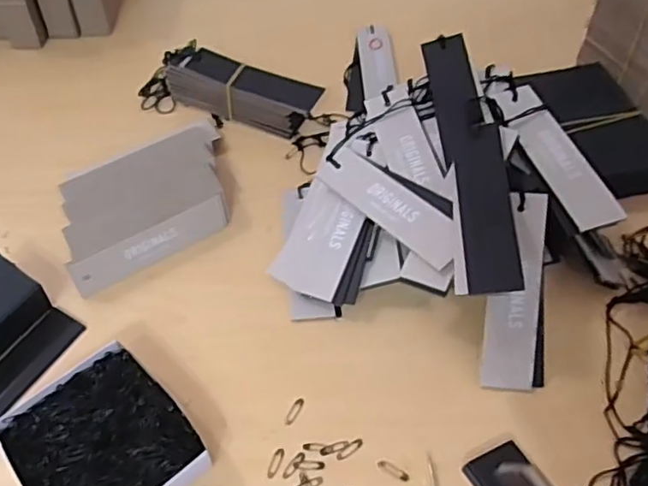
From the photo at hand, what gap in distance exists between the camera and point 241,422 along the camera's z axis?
37.6 centimetres

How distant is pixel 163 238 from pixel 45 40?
0.33m

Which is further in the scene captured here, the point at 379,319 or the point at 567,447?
the point at 379,319

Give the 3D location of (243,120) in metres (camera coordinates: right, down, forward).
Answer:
(-0.074, -0.110, 0.546)

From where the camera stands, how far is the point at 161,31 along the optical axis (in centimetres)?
66.8

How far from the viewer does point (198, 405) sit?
0.38 metres

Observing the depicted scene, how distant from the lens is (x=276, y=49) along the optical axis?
0.63 metres

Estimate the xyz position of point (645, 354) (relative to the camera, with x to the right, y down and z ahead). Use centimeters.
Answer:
(20.3, 7.3, 41.0)

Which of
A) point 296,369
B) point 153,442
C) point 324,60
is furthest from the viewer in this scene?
point 324,60

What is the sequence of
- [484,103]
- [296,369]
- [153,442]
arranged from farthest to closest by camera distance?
[484,103] > [296,369] > [153,442]

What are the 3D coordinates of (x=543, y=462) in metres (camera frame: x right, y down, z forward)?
(0.130, 0.132, 0.368)

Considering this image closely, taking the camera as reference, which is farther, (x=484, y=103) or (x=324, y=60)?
(x=324, y=60)

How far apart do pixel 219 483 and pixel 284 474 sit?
40mm

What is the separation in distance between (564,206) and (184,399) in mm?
275

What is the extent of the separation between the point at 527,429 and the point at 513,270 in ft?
0.33

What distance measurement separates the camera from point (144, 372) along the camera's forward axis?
37.2 cm

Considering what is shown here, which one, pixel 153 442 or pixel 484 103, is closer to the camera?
pixel 153 442

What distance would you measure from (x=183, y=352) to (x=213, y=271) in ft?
0.23

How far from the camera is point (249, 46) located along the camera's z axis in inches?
25.00

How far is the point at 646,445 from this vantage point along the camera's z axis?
0.37 metres

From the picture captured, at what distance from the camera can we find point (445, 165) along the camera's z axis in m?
0.43

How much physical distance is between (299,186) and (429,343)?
17.0 centimetres

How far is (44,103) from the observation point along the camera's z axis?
0.58m
